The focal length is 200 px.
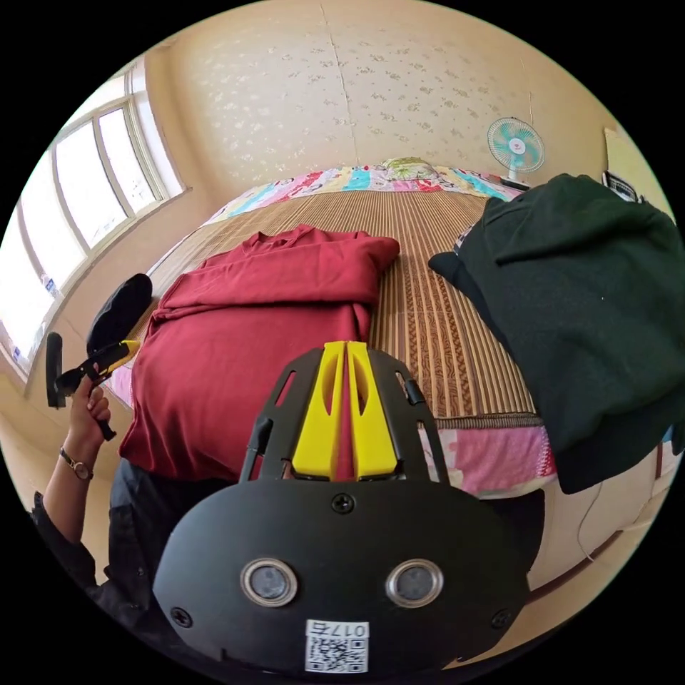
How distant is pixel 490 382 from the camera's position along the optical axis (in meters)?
0.192

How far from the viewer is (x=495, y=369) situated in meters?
0.199

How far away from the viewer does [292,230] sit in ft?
1.481

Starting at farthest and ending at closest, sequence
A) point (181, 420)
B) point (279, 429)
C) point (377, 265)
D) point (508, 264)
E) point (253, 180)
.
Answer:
point (253, 180) → point (377, 265) → point (181, 420) → point (508, 264) → point (279, 429)

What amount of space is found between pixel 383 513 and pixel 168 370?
39.5 cm

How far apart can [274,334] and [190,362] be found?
16.1cm

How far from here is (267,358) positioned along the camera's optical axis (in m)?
0.252

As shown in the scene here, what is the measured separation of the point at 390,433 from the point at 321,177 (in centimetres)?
166.7

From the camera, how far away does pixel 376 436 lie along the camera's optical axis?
0.225 feet

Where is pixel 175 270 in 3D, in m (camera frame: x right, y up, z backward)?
(-0.684, 0.318, -0.605)

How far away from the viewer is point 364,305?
0.284 meters

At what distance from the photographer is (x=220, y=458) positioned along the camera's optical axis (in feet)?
0.675

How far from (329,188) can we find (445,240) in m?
0.783

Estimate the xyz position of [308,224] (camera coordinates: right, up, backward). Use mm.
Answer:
(-108, 387, -546)

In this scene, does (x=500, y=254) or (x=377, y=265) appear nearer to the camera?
(x=500, y=254)

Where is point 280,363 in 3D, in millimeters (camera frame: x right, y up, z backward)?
(-79, -19, -244)

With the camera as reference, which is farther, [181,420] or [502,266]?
[181,420]

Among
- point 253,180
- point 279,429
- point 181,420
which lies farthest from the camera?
point 253,180

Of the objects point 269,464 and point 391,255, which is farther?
point 391,255

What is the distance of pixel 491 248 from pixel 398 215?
1.500 feet

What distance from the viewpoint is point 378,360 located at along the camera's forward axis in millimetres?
103

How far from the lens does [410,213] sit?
0.514 meters

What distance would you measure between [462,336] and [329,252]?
25.4 cm
